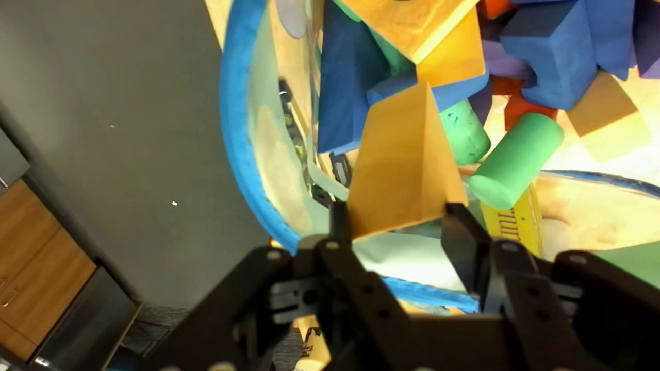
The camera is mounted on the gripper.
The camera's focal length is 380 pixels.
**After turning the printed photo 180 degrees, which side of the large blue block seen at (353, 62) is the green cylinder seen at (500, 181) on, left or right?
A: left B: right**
A

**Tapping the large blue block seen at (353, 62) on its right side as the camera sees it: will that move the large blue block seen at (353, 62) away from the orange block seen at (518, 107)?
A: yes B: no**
A

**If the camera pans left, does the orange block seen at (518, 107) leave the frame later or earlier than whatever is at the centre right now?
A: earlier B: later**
A

